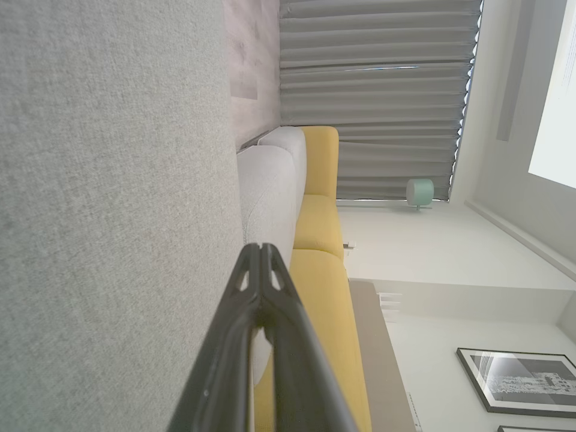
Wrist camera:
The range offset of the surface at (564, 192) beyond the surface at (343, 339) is 143 centimeters.
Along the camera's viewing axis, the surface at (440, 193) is 381 centimeters out.
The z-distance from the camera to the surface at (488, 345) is 195 centimeters.
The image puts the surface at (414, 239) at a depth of 278 centimeters.
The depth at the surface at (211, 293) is 27 centimeters.
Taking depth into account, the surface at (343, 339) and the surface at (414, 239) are 194 centimeters apart.
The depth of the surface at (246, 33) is 185 centimeters.
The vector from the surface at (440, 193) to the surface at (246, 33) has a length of 302 centimeters.
